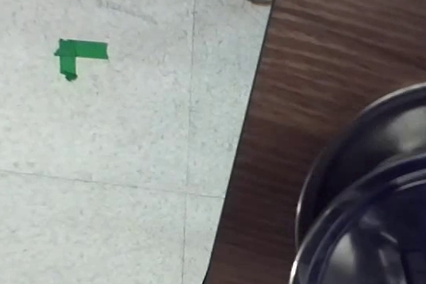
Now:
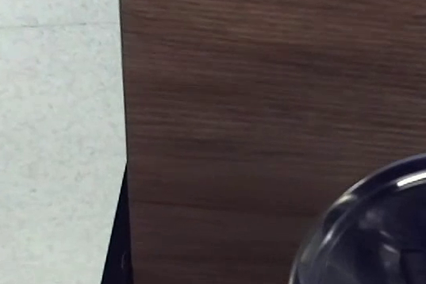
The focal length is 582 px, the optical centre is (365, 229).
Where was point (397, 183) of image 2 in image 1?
moved
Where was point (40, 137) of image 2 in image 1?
[63, 282]
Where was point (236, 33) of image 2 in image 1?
out of view
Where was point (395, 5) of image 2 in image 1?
out of view
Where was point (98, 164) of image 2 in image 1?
out of view
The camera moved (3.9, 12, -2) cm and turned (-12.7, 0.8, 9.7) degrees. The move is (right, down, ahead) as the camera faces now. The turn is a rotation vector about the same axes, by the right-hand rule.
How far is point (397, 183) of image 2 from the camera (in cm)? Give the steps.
Same point in image 1: it moved, so can't triangulate
Depth by eye ≈ 17.3 cm
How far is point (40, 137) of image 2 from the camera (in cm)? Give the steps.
Same point in image 1: (63, 282)
Lens distortion: small
With the camera's turn undone = (63, 282) rotated by (12.7, -0.8, -9.7) degrees = (57, 204)
Disparity in y = 204 - 137 = 67 px
Pixels from centre = 204 - 229 = -25 px
Depth = (focal length * move down - pixels from centre * move ahead) / disparity = (582 * 12 - (-25) * (-2)) / 67 = (6984 - 50) / 67 = 6934 / 67 = 103.5 cm
